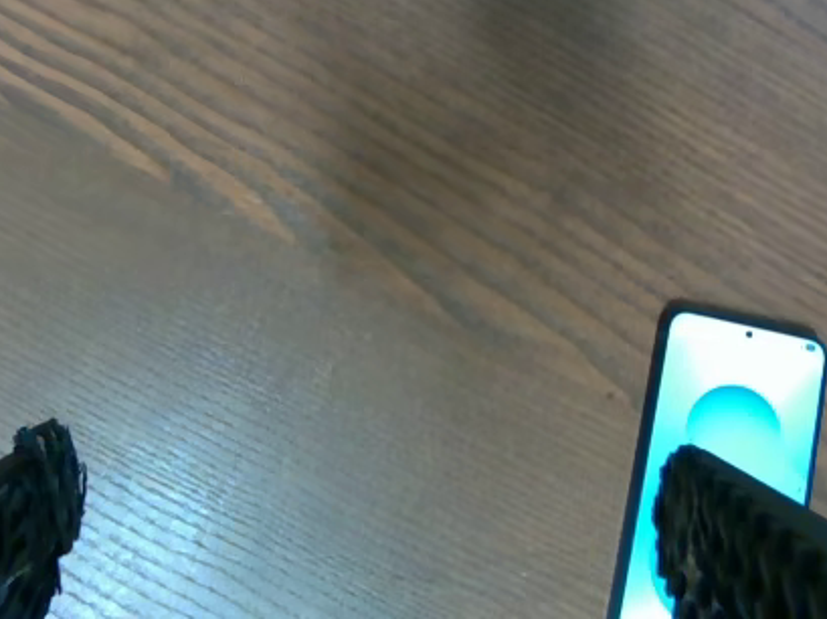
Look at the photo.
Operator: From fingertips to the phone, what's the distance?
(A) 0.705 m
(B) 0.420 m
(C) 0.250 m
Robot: (C)
